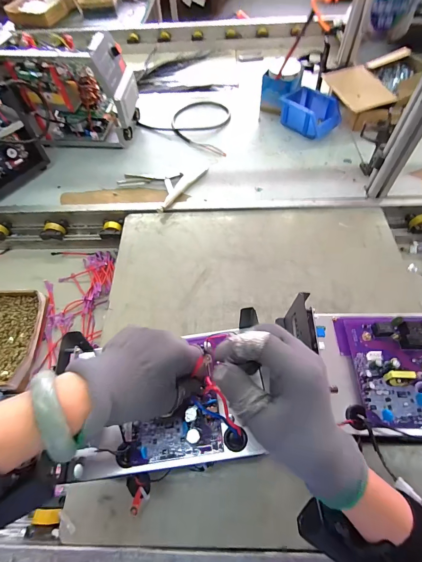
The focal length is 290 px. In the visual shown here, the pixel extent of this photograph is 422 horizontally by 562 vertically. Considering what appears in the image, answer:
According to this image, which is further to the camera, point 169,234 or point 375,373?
point 169,234

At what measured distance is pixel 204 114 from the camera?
0.888 meters

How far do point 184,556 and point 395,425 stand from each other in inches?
12.13

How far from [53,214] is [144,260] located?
0.964ft

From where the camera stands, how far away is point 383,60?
0.819 meters

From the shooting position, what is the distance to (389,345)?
36.5 centimetres

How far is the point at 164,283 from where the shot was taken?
591 mm

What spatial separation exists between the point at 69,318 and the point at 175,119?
25.66 inches

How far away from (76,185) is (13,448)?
693 mm

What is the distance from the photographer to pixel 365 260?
60.1 cm

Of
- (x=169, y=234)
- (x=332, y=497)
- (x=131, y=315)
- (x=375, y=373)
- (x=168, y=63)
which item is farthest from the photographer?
(x=168, y=63)

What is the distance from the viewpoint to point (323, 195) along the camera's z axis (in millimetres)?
696

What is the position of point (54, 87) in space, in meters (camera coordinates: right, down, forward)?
(-0.380, -0.471, 0.706)

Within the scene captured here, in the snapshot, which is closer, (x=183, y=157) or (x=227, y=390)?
(x=227, y=390)

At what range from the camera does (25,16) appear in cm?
126.6

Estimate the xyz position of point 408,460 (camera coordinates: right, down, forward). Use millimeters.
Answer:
(282, 258, 416)

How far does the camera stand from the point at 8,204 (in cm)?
70.2

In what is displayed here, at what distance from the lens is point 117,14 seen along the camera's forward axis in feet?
4.482

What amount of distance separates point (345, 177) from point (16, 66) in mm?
832

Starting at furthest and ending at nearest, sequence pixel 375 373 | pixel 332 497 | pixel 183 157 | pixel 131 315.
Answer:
pixel 183 157 → pixel 131 315 → pixel 375 373 → pixel 332 497

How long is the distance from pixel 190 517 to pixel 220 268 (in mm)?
410

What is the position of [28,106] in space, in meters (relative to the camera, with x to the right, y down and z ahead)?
(-0.471, -0.450, 0.748)
